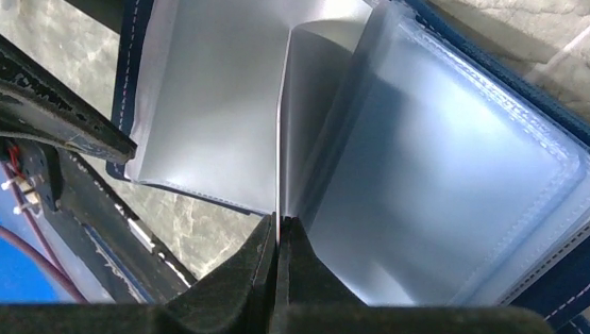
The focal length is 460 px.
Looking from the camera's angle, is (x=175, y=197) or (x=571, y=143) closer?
(x=571, y=143)

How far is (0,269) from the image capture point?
1.857 ft

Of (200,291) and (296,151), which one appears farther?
(296,151)

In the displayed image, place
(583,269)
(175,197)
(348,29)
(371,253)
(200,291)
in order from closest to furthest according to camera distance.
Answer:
(200,291) < (583,269) < (348,29) < (371,253) < (175,197)

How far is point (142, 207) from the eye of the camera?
0.967 feet

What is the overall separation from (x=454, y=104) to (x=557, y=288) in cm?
5.4

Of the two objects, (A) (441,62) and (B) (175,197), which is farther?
(B) (175,197)

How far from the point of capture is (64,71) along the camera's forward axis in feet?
1.002

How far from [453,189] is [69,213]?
1.164 feet

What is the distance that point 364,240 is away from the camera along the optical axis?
0.158 meters

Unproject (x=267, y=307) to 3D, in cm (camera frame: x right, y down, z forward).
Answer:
(-0.5, 2.4, 8.0)

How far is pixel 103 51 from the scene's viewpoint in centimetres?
25.5

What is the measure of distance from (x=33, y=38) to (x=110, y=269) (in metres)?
0.181

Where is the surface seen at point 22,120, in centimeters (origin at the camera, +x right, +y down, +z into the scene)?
(-7.7, -1.3, 13.0)

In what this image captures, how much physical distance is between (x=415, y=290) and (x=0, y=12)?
32.3 cm

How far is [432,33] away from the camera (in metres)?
0.119

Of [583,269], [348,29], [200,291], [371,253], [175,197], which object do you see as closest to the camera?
[200,291]

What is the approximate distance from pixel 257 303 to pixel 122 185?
250 mm

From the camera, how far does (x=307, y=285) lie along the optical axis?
3.47 inches

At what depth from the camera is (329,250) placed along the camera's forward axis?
169 mm

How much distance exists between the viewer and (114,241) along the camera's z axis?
1.160 feet

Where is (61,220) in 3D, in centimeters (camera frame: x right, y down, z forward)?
(-21.2, 4.9, 41.8)
